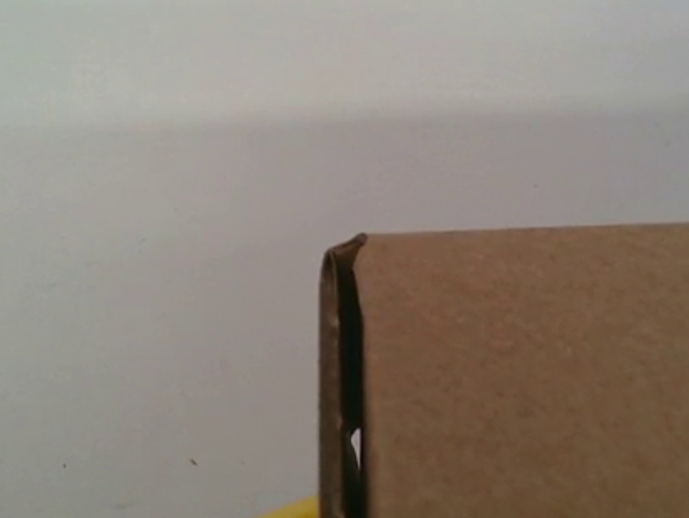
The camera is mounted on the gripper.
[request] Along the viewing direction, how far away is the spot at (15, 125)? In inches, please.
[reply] Maybe 8.6 inches.
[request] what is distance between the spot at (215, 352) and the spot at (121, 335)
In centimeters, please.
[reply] It's about 2.8 centimeters.
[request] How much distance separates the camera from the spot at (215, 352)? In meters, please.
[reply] It's about 0.198 meters away.
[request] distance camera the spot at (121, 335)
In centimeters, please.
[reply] 19.4 centimeters or so.
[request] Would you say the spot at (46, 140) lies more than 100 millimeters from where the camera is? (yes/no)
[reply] yes
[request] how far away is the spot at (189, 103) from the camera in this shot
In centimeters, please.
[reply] Roughly 23.6 centimeters from the viewpoint.
